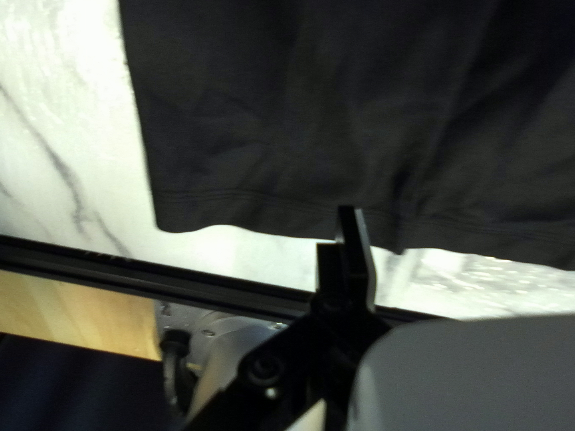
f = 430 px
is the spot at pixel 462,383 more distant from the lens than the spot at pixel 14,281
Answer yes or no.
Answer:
no
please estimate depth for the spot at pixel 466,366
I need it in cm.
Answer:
7.2 cm
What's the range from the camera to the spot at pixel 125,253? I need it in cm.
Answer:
28.7 cm
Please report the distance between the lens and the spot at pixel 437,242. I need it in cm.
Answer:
23.0 cm
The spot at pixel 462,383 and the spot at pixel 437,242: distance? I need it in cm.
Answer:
16.9 cm
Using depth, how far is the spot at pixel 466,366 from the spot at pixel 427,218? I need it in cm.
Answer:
15.3 cm
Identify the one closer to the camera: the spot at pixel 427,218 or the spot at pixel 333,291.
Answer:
the spot at pixel 333,291
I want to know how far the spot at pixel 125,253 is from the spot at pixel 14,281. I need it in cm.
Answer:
12.6 cm
